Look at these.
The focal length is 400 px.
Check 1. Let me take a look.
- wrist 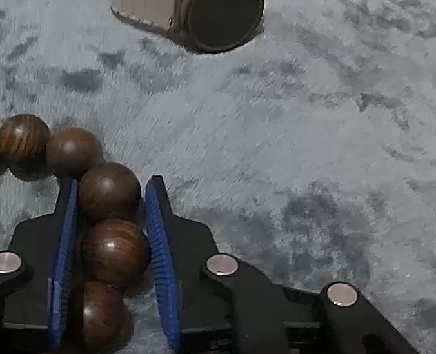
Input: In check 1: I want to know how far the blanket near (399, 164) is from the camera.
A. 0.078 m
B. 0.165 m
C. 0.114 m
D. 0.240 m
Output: B. 0.165 m
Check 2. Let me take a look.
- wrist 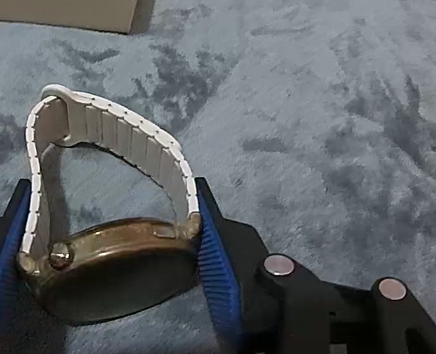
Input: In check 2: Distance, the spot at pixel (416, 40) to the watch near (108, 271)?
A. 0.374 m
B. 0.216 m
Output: B. 0.216 m
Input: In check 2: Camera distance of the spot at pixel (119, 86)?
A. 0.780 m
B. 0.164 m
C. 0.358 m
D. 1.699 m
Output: B. 0.164 m
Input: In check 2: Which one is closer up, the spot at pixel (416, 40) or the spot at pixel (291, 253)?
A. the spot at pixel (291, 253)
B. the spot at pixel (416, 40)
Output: A. the spot at pixel (291, 253)
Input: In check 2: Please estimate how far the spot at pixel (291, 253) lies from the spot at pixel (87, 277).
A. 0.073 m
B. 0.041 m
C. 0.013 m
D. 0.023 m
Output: A. 0.073 m
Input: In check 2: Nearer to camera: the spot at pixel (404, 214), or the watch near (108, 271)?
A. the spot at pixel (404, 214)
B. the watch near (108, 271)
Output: B. the watch near (108, 271)
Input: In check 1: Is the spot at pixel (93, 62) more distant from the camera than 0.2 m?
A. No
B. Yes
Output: A. No
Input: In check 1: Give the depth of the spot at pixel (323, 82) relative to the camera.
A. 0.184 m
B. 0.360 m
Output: A. 0.184 m
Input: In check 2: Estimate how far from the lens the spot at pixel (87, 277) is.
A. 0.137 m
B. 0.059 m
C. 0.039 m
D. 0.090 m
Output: D. 0.090 m
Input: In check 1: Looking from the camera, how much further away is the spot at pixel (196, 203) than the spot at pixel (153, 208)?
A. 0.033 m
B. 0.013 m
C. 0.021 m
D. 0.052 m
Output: A. 0.033 m
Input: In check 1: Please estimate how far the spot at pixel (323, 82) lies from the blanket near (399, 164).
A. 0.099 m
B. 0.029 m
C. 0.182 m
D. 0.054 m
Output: D. 0.054 m
